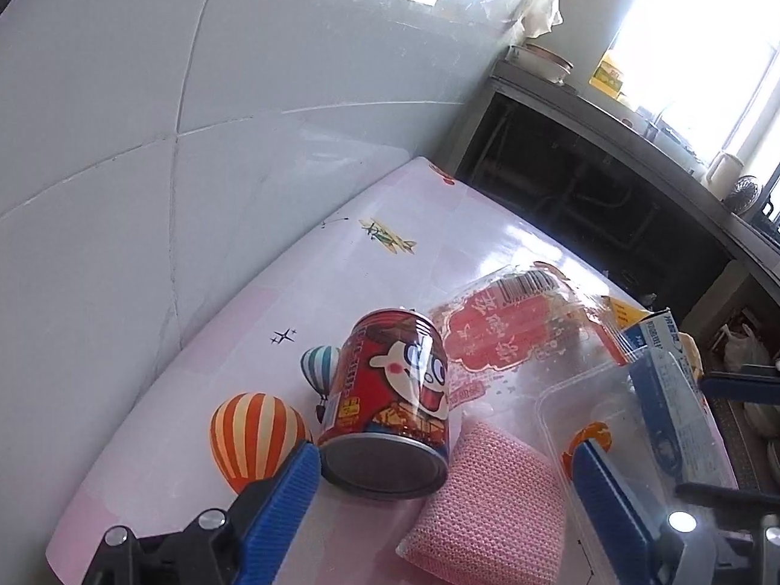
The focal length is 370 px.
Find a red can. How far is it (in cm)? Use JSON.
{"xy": [382, 441], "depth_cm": 14.5}
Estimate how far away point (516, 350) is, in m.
0.23
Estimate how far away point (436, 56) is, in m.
0.42
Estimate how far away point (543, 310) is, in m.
0.24
